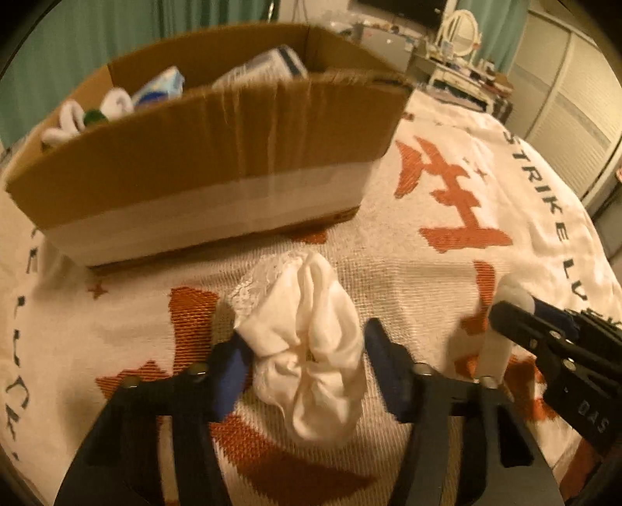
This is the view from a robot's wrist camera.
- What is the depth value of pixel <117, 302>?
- 12.4 centimeters
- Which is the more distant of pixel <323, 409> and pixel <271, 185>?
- pixel <271, 185>
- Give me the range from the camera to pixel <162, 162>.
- 7.4 centimeters
